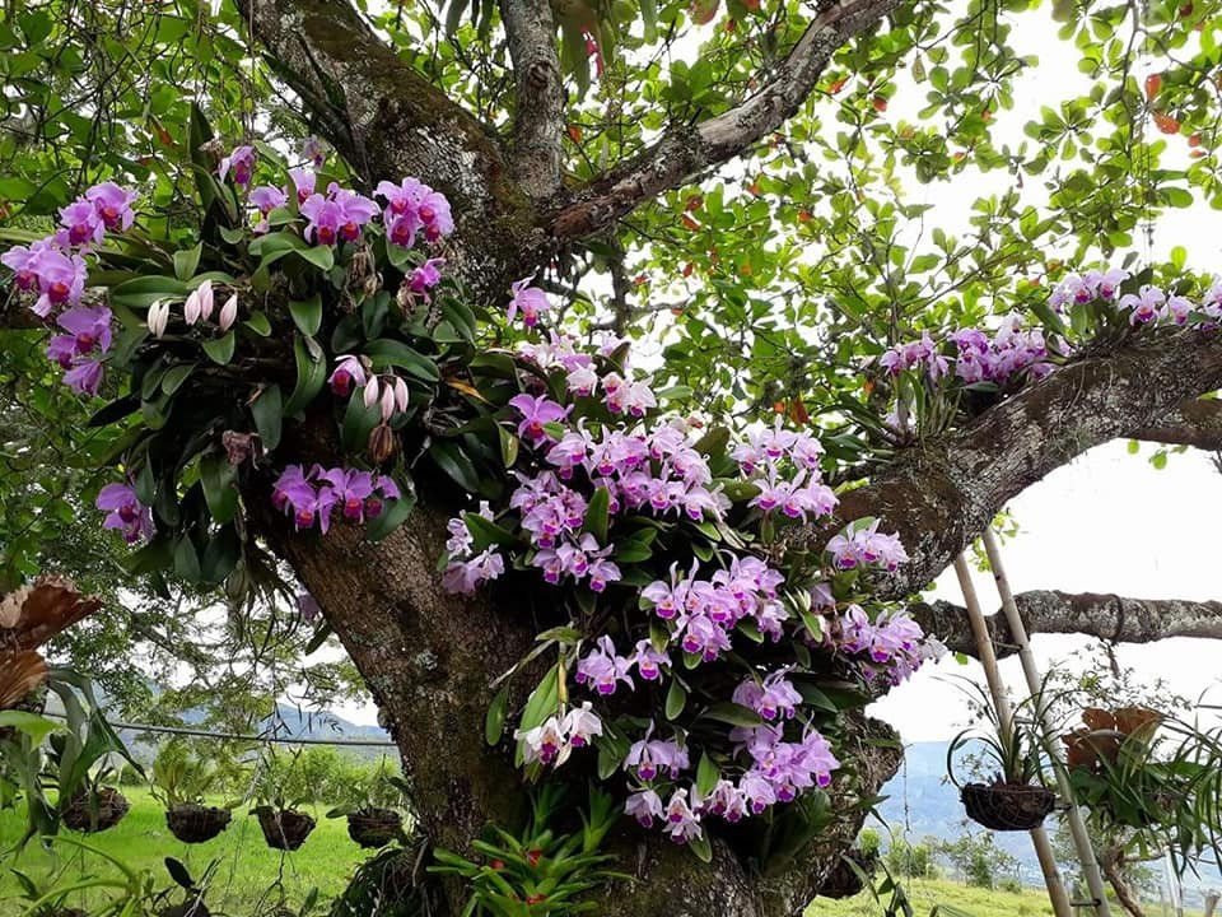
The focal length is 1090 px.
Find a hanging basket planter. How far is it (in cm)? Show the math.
Location: (1007, 805)
Endpoints: (962, 803), (1052, 808)
Span in the image = √((1052 - 962)² + (808 - 803)²) = 90 px
Physical span ≈ 27.8 cm
Distance = focal length · physical span / span in the image = 1090 · 27.8 / 90 = 336.7 cm
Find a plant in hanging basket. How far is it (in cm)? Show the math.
Location: (1003, 766)
Endpoints: (987, 690), (1013, 829)
Span in the image = √((1013 - 987)² + (829 - 690)²) = 141 px
Physical span ≈ 45.4 cm
Distance = focal length · physical span / span in the image = 1090 · 45.4 / 141 = 351.0 cm
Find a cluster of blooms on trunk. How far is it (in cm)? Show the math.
Location: (691, 595)
Endpoints: (512, 289), (798, 794)
Span in the image = √((798 - 512)² + (794 - 289)²) = 580 px
Physical span ≈ 145.2 cm
Distance = focal length · physical span / span in the image = 1090 · 145.2 / 580 = 272.9 cm
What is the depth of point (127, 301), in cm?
240.6
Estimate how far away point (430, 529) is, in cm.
274.9
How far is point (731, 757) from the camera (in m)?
2.686
